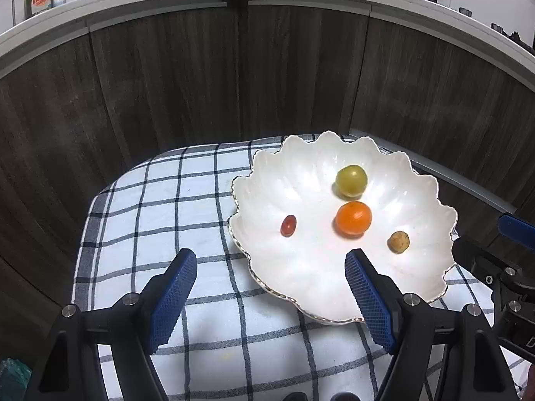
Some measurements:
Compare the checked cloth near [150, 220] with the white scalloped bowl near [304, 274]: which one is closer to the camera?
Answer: white scalloped bowl
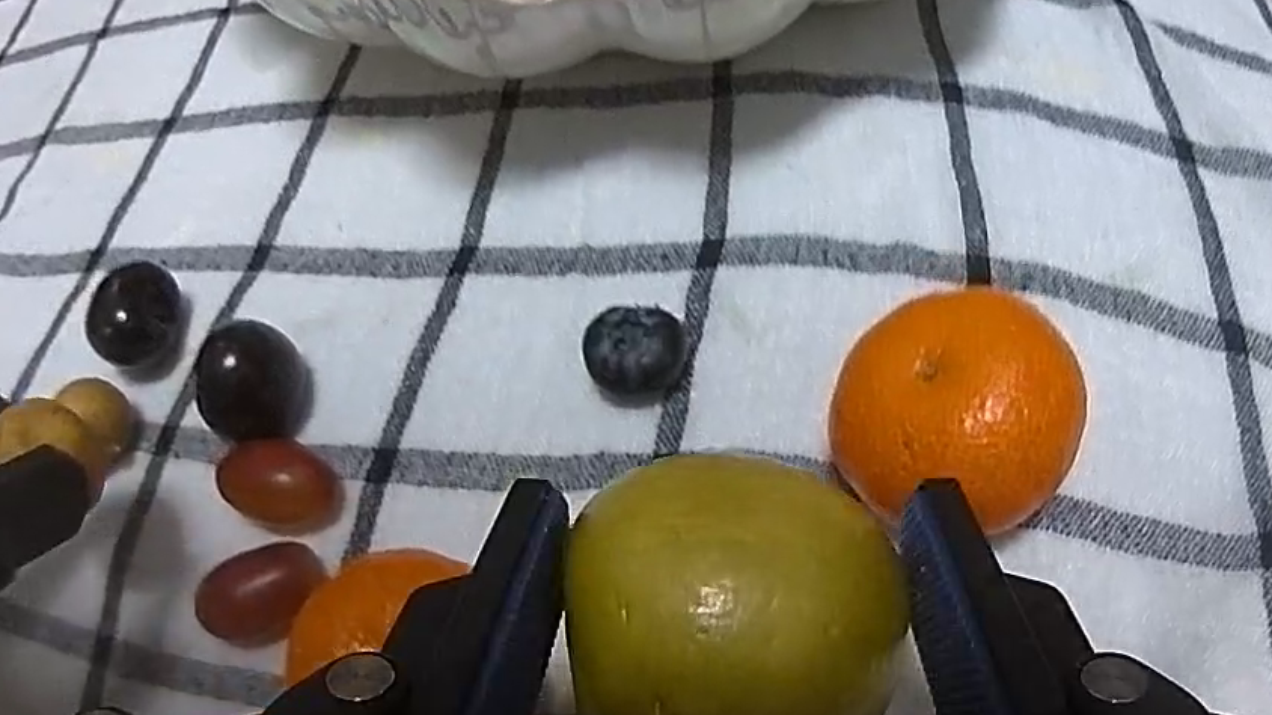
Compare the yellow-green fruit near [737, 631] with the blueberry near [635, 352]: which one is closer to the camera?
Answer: yellow-green fruit
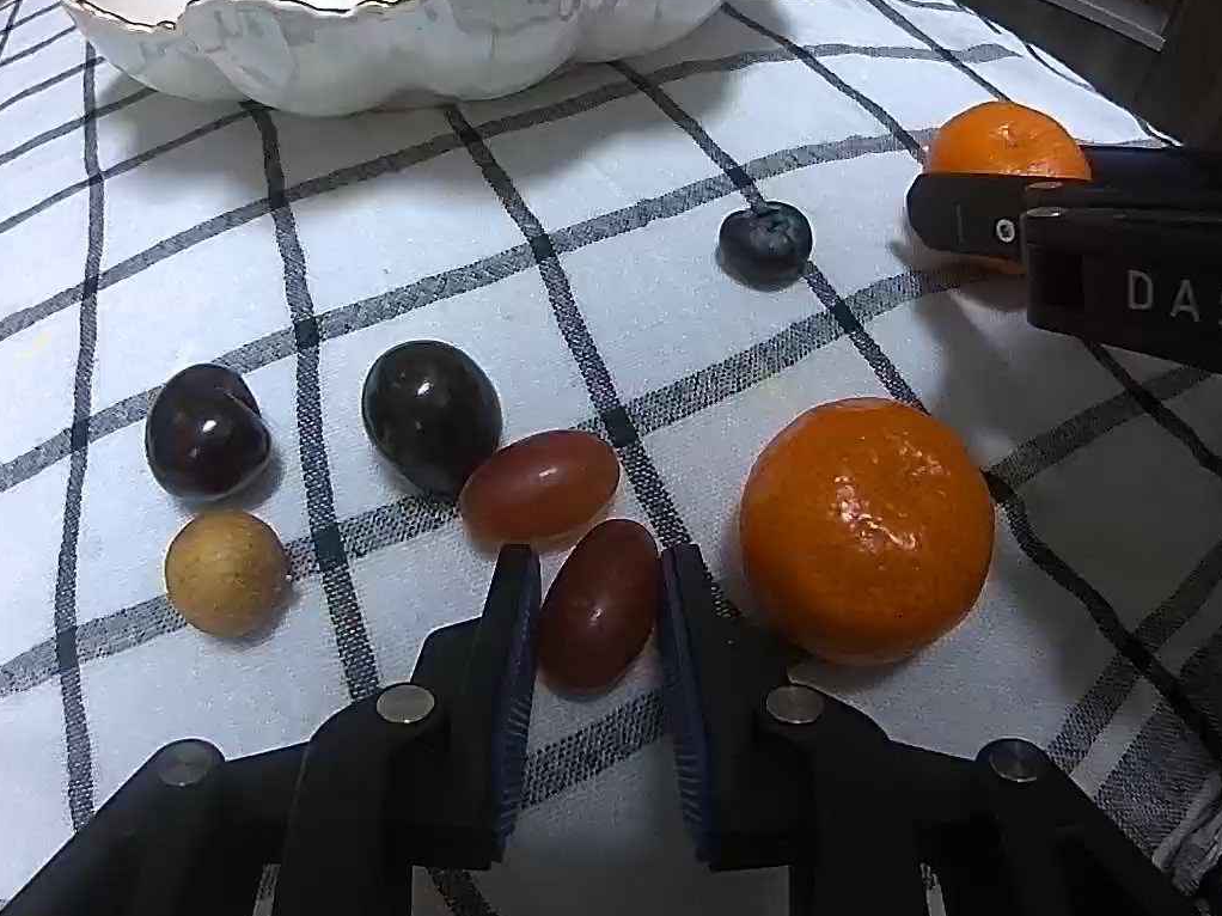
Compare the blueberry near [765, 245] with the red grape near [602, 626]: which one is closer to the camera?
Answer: red grape
